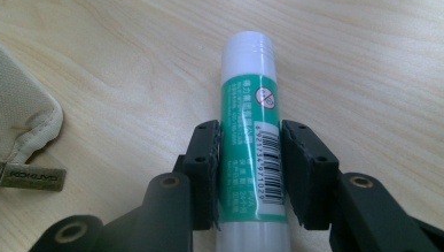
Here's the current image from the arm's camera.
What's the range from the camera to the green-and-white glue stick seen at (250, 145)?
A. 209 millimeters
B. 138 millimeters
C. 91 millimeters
C. 91 millimeters
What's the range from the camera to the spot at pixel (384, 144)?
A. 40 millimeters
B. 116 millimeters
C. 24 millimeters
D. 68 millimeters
B. 116 millimeters
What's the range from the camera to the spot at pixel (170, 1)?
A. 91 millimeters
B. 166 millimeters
B. 166 millimeters
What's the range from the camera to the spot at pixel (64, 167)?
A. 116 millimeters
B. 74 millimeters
A. 116 millimeters
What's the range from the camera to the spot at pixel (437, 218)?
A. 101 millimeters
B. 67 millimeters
A. 101 millimeters
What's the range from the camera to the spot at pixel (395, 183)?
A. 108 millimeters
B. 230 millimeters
A. 108 millimeters
